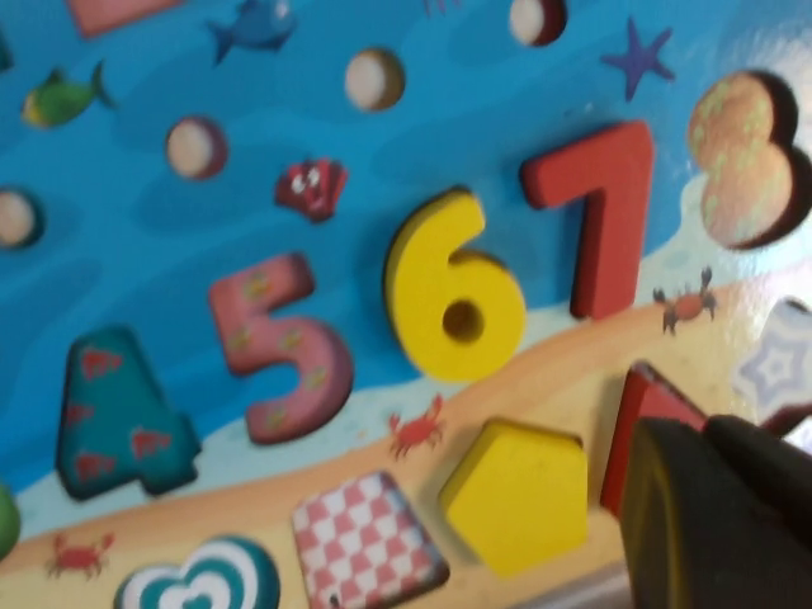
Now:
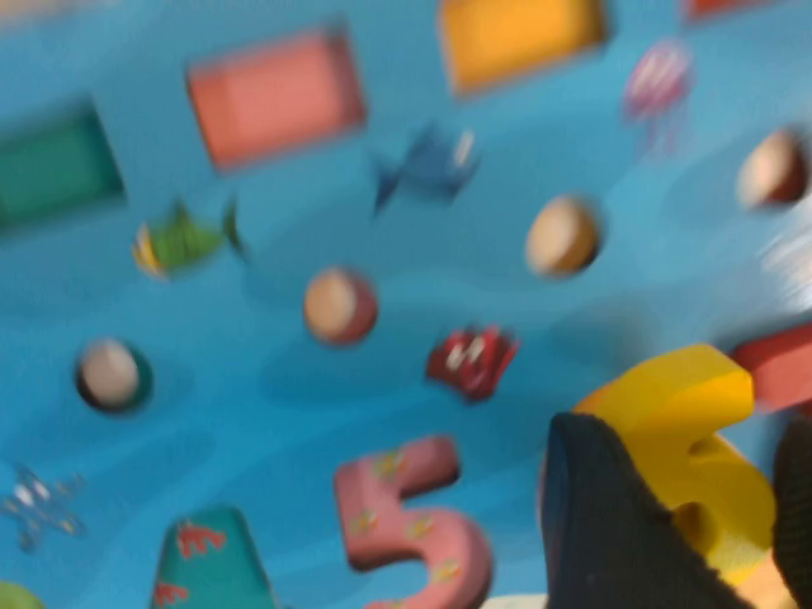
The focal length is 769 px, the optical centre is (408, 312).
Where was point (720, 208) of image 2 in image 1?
[491, 50]
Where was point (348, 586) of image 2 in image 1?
[233, 389]
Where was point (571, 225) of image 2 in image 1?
[377, 70]
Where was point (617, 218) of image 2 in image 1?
[412, 62]
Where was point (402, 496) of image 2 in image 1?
[270, 310]
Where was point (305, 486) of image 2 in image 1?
[186, 305]
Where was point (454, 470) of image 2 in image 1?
[311, 283]
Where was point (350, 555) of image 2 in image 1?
[232, 366]
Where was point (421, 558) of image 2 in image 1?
[293, 363]
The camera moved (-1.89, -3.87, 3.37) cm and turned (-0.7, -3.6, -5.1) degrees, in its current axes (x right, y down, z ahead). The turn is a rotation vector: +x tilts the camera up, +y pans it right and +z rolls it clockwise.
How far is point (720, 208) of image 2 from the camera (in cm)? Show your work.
In image 1: (491, 50)
Lens distortion: small
Without the rotation = (491, 50) rotated by (0.7, 3.6, 5.1) degrees = (564, 48)
Disparity in y = 48 - 208 = -160 px
Pixels from centre = 48 - 312 = -264 px
Depth = (focal length * move down - pixels from centre * move ahead) / disparity = (769 * (-3.87) - (-264) * 3.37) / (-160) = (-2976.03 - (-889.68)) / (-160) = -2086.35 / (-160) = 13.0 cm
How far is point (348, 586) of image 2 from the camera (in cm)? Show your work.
In image 1: (233, 389)
Lens distortion: small
Without the rotation = (233, 389) rotated by (0.7, 3.6, 5.1) degrees = (278, 365)
Disparity in y = 365 - 586 = -221 px
Pixels from centre = 365 - 312 = 53 px
Depth = (focal length * move down - pixels from centre * move ahead) / disparity = (769 * (-3.87) - 53 * 3.37) / (-221) = (-2976.03 - 178.61) / (-221) = -3154.64 / (-221) = 14.3 cm
